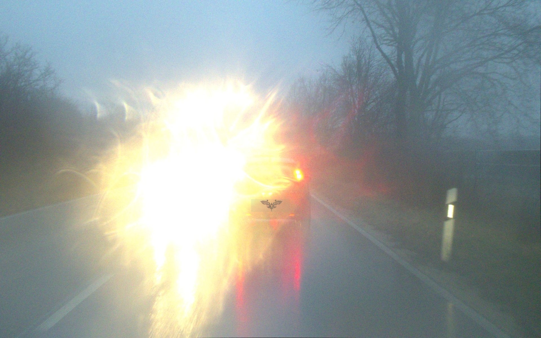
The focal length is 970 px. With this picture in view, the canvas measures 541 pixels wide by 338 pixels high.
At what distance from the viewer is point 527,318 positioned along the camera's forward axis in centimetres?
929

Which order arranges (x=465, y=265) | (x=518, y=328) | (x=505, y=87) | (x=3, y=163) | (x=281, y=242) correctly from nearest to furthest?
(x=518, y=328), (x=465, y=265), (x=281, y=242), (x=505, y=87), (x=3, y=163)

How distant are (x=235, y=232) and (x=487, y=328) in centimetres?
1009

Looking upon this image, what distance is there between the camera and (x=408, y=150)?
36734 mm

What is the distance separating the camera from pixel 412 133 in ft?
100

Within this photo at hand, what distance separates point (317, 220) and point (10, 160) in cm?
2300

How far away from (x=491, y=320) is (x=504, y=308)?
0.74 metres

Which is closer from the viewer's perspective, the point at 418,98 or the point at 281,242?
the point at 281,242

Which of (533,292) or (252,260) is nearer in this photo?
(533,292)

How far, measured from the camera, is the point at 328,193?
18.5 metres

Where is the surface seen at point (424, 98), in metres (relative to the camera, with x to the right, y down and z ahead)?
(4.91, -2.10, 30.46)

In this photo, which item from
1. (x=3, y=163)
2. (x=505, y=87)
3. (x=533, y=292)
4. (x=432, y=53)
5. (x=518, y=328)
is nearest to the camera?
(x=518, y=328)

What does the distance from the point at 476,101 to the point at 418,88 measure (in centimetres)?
184

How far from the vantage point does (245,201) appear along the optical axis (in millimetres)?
18502

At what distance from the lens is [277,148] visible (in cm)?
1867

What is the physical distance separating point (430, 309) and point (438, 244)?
0.93m

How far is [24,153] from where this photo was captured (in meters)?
40.2

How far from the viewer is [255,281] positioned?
18.4m

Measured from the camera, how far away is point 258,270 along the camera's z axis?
1847cm

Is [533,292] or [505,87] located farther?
[505,87]

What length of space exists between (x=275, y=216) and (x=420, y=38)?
44.6 ft

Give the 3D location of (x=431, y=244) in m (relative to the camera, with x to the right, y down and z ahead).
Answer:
(2.74, 1.32, 16.19)

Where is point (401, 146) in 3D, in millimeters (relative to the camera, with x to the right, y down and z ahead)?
(5073, -710, 36814)
